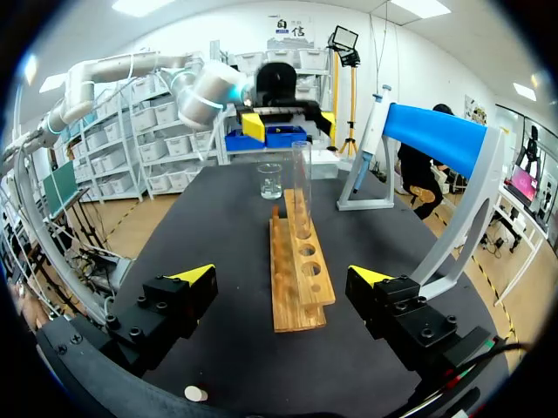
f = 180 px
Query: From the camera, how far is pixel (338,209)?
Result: About 447 millimeters
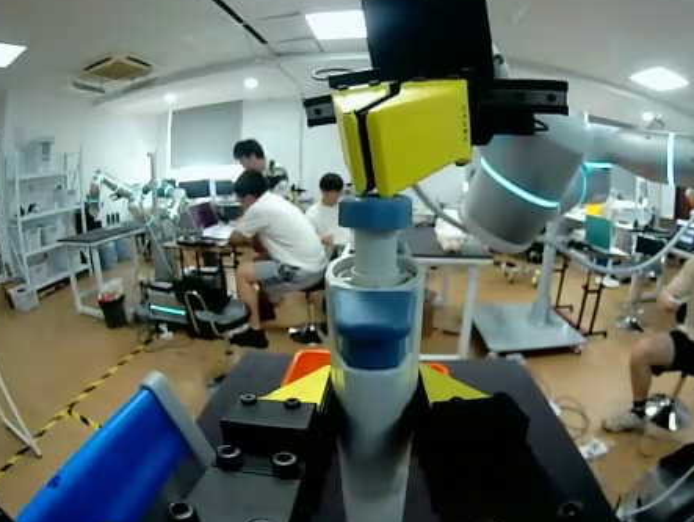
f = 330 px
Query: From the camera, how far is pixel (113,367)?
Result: About 1814 millimeters
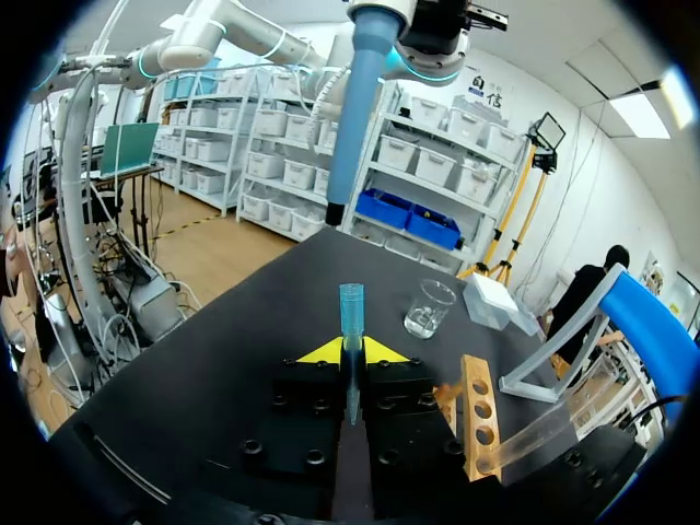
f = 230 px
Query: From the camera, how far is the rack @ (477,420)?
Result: About 143 millimeters
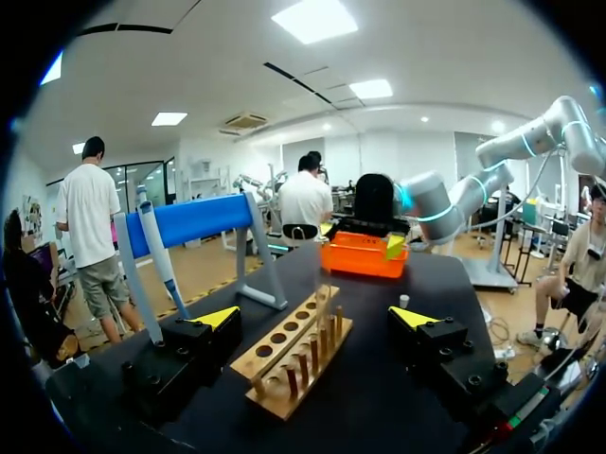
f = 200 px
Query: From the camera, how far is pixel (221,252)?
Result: About 3318 millimeters
